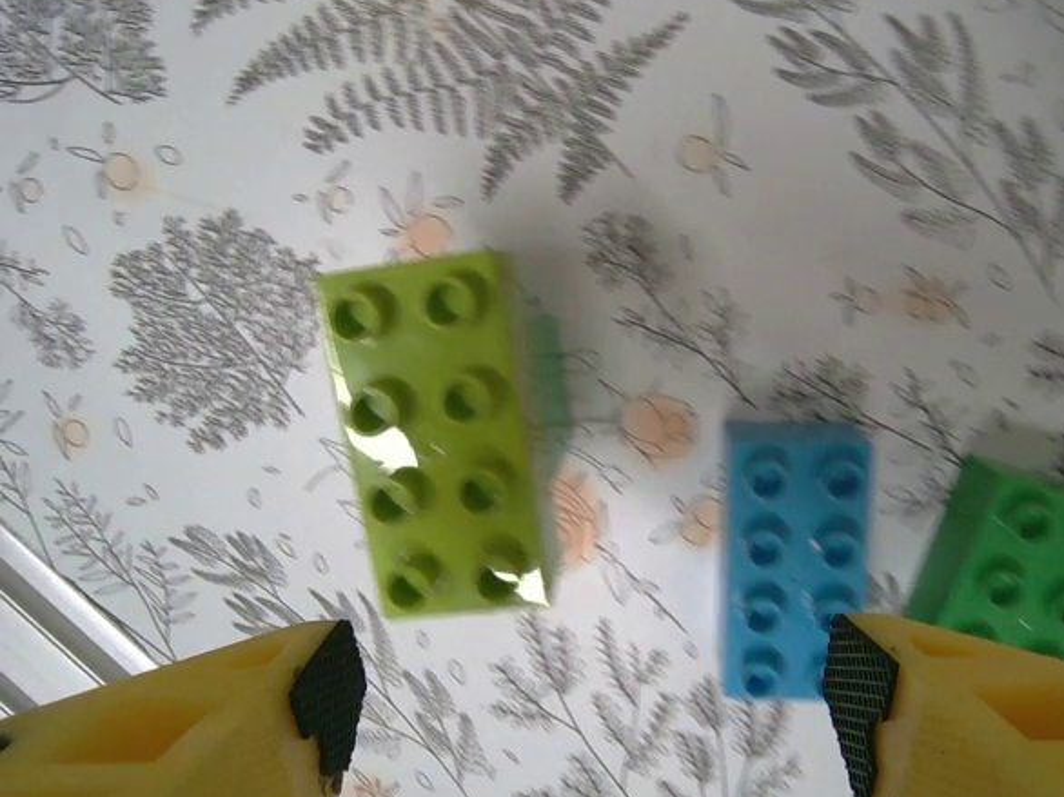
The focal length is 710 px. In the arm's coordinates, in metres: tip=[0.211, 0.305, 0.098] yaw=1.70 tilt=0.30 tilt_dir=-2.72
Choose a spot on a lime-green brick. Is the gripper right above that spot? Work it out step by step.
Lime-green brick: pixel (436, 432)
Going straight down, the gripper lands at: (620, 470)
Gap right in the image ≈ -0.028 m
Gap up in the image ≈ 0.023 m
Image right, in the arm's axes = (cos(yaw), sin(yaw)) = (cos(1.70), sin(1.70)) = (-0.129, 0.992)
Image up, in the arm's axes = (-sin(yaw), cos(yaw)) = (-0.992, -0.129)
Move = gap right × image right + gap up × image up = -0.028 × (-0.129, 0.992) + 0.023 × (-0.992, -0.129) = (-0.019, -0.031) m
Goal = tip + move = (0.211, 0.305) + (-0.019, -0.031) = (0.192, 0.274) m
Length of the move = √((-0.019)² + (-0.031)²) = 0.036 m
Lined up (within 0.02 m)? 0.036 ≥ 0.02, so no
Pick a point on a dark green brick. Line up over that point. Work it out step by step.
Dark green brick: pixel (1017, 554)
Going straight down, the gripper lands at: (620, 470)
Gap right in the image ≈ 0.088 m
Gap up in the image ≈ -0.012 m
Image right, in the arm's axes = (cos(yaw), sin(yaw)) = (cos(1.70), sin(1.70)) = (-0.129, 0.992)
Image up, in the arm's axes = (-sin(yaw), cos(yaw)) = (-0.992, -0.129)
Move = gap right × image right + gap up × image up = 0.088 × (-0.129, 0.992) + (-0.012) × (-0.992, -0.129) = (0.001, 0.089) m
Goal = tip + move = (0.211, 0.305) + (0.001, 0.089) = (0.212, 0.394) m
Length of the move = √(0.001² + 0.089²) = 0.089 m
Lined up already (within 0.02 m)? 0.089 ≥ 0.02, so no
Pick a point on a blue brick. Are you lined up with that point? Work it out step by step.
Blue brick: pixel (794, 554)
Going straight down, the gripper lands at: (620, 470)
Gap right in the image ≈ 0.040 m
Gap up in the image ≈ -0.013 m
Image right, in the arm's axes = (cos(yaw), sin(yaw)) = (cos(1.70), sin(1.70)) = (-0.129, 0.992)
Image up, in the arm's axes = (-sin(yaw), cos(yaw)) = (-0.992, -0.129)
Move = gap right × image right + gap up × image up = 0.040 × (-0.129, 0.992) + (-0.013) × (-0.992, -0.129) = (0.008, 0.041) m
Goal = tip + move = (0.211, 0.305) + (0.008, 0.041) = (0.219, 0.346) m
Length of the move = √(0.008² + 0.041²) = 0.042 m
Lined up (within 0.02 m)? 0.042 ≥ 0.02, so no
